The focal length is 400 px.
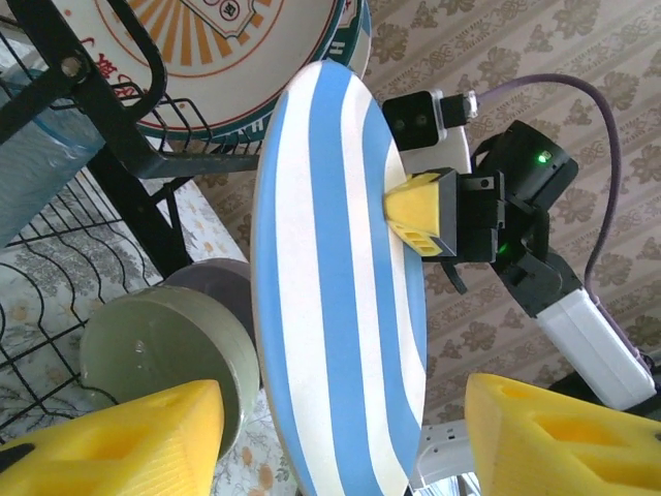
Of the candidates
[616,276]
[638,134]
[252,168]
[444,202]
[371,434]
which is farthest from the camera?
[616,276]

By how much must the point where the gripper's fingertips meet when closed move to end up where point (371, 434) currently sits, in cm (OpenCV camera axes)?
(1.4, 4.3, 7.3)

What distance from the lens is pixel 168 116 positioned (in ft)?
0.781

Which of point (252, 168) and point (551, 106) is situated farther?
point (551, 106)

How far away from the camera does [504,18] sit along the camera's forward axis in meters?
0.665

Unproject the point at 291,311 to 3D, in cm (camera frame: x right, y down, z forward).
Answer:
(-1.3, 1.9, 11.9)

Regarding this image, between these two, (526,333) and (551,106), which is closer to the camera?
(551,106)

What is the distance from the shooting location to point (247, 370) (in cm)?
30.9

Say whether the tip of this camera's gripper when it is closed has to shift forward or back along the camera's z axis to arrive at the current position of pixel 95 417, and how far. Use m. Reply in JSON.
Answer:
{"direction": "back", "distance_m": 0.020}

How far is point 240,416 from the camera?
299 millimetres

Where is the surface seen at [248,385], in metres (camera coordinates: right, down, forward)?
(-0.066, 0.105, 0.307)

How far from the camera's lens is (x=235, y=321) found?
32.7 centimetres

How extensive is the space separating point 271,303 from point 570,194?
76.1 centimetres

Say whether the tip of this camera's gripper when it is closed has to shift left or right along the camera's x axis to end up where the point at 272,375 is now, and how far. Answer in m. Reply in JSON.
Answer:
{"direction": "left", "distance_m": 0.018}

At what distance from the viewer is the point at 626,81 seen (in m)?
0.662

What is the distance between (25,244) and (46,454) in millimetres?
411

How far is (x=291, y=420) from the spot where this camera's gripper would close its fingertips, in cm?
2.7

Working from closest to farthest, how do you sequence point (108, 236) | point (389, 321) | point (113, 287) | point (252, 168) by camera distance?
point (389, 321) → point (252, 168) → point (113, 287) → point (108, 236)

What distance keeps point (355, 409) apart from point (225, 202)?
0.714m

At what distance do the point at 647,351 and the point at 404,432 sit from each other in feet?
2.634

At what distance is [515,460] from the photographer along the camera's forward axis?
68 mm

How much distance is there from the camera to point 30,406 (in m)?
0.310

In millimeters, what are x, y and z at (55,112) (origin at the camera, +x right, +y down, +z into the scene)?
(-181, -89, 258)

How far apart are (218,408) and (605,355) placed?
456 millimetres

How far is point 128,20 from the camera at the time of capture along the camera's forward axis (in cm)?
17.1

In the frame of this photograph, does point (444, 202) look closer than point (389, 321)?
No

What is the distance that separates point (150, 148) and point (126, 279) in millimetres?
343
